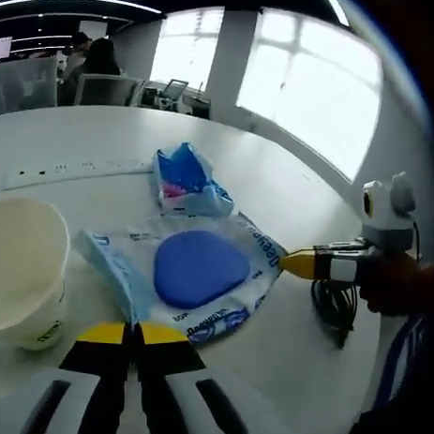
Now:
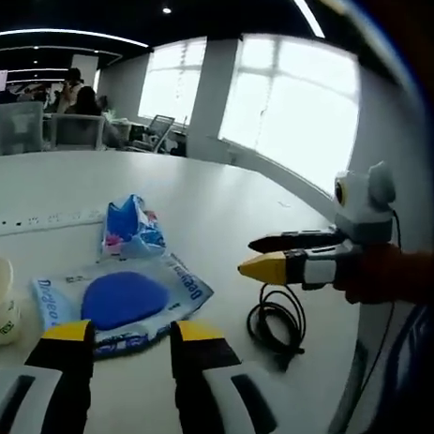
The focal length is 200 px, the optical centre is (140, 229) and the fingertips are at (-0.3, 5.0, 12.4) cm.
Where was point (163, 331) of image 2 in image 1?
[259, 303]
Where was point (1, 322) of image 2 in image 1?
[44, 326]
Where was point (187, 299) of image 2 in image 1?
[267, 266]
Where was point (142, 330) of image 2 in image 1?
[239, 303]
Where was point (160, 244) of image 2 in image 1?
[229, 199]
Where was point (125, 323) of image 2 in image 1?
[214, 298]
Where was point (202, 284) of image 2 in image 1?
[280, 249]
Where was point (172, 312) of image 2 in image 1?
[257, 281]
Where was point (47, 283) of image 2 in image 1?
[105, 241]
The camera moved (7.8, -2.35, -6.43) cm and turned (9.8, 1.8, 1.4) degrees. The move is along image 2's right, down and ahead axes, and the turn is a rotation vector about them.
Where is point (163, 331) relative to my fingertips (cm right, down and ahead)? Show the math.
Same point in image 1: (259, 303)
Lens distortion: too large to triangulate
Depth by eye ~ 20.4 cm
Right of the camera ~ 2.6 cm
Down from the camera ~ 11.5 cm
Offset = (right, down, depth) - fingertips = (2.6, 11.5, 20.4) - (-0.3, 5.0, 12.4) = (2.9, 6.5, 8.0) cm
Is that point where the fingertips would close? no
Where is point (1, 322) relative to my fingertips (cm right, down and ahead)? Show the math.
Same point in image 1: (44, 326)
Lens distortion: too large to triangulate
Depth by eye ~ 13.6 cm
Right of the camera ~ -12.9 cm
Down from the camera ~ 8.7 cm
Offset = (right, down, depth) - fingertips = (-12.9, 8.7, 13.6) - (-0.3, 5.0, 12.4) = (-12.6, 3.7, 1.2) cm
Is that point where the fingertips would close? no
